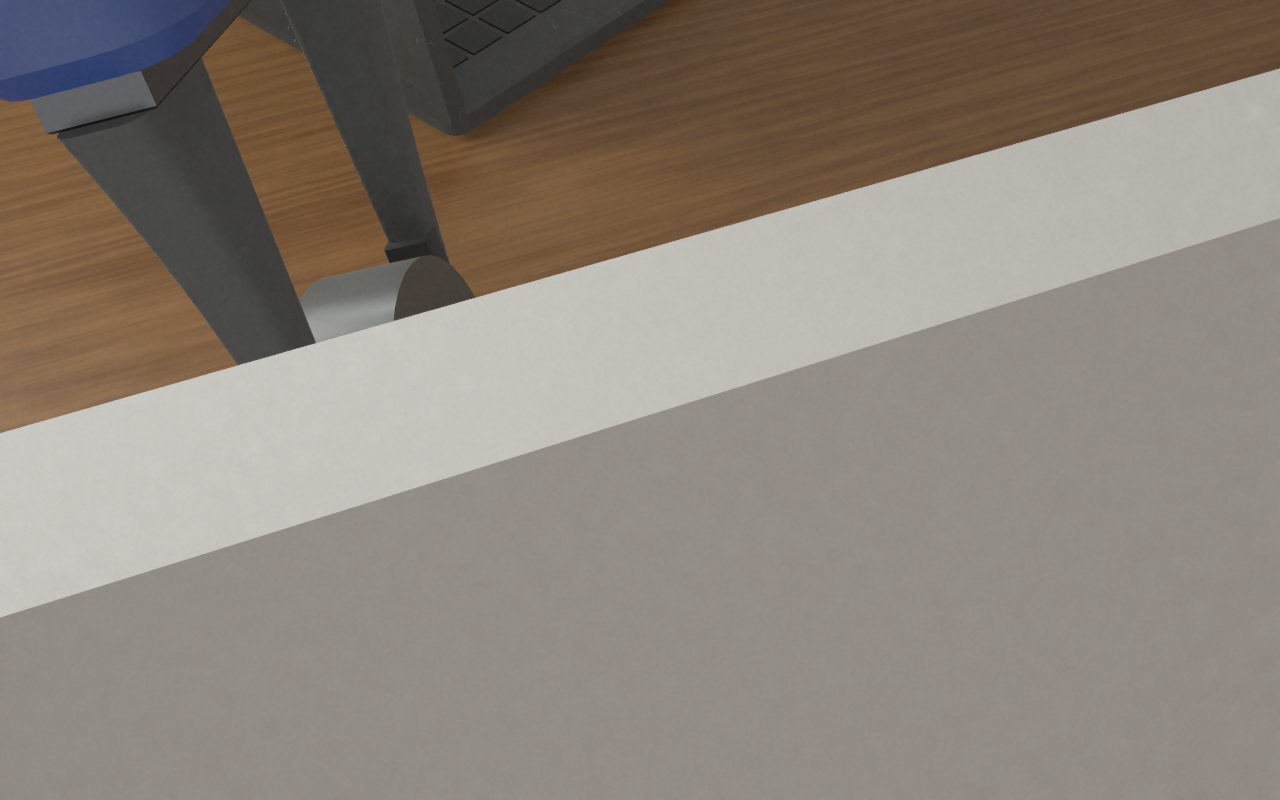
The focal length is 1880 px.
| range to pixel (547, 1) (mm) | 756 |
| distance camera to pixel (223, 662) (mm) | 161 |
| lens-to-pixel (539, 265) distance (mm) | 664 |
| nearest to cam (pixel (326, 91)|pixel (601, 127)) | pixel (326, 91) |
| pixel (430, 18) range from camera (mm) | 665 |
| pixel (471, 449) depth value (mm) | 159 |
